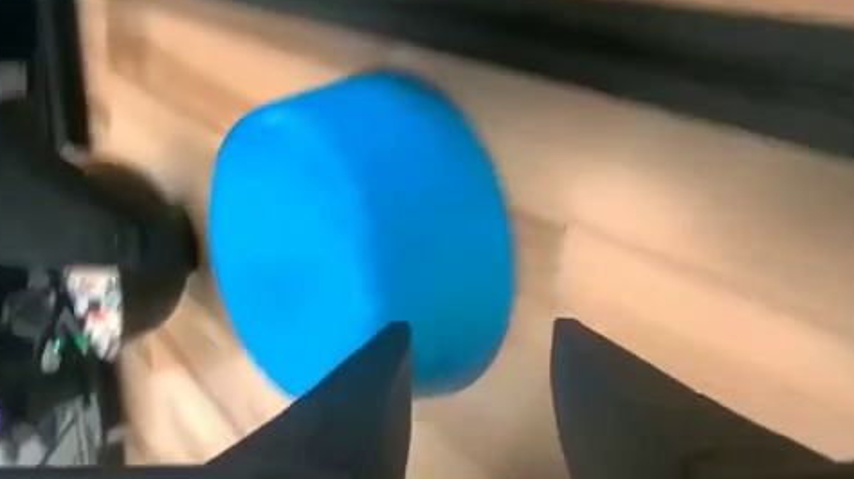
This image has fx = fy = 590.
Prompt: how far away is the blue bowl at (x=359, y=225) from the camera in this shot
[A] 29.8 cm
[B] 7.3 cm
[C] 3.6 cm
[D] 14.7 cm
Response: D

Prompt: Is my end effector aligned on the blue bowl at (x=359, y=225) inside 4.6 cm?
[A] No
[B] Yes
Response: B

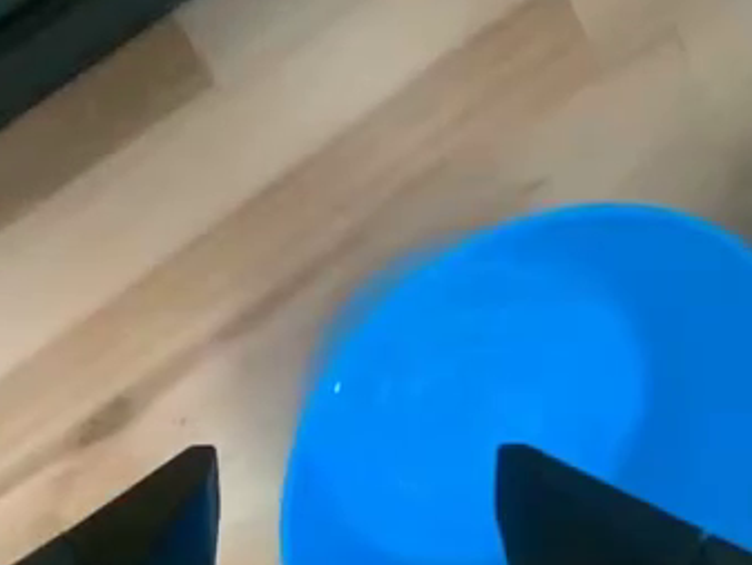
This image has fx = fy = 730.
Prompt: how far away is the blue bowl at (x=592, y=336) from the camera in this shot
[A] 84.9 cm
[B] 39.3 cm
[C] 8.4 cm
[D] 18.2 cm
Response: D

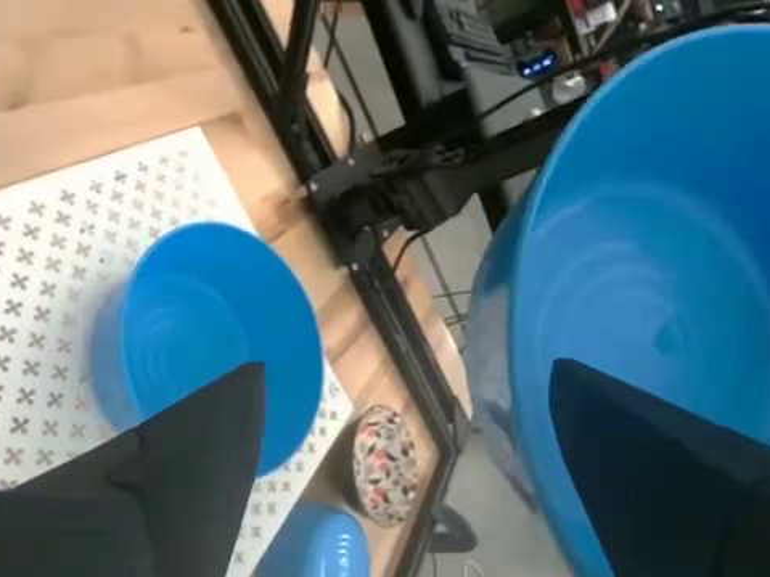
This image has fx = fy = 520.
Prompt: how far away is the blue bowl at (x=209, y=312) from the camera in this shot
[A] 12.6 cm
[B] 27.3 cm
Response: B

